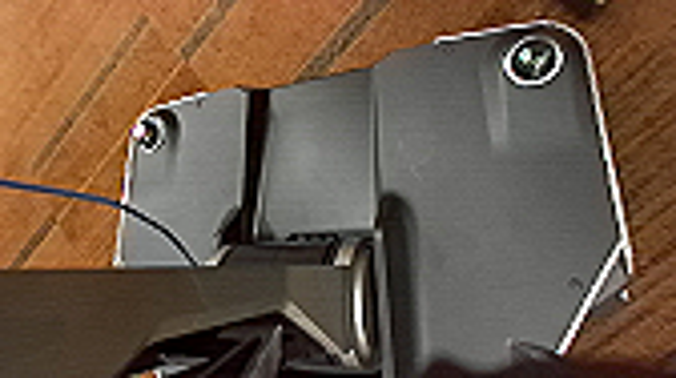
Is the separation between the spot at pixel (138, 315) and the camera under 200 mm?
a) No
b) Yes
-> b
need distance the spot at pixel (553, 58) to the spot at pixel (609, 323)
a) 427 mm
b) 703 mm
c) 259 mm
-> a
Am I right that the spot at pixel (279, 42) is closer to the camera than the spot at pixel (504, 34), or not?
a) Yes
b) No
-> b
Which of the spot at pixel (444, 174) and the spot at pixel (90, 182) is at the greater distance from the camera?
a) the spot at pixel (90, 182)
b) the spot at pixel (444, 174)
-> a
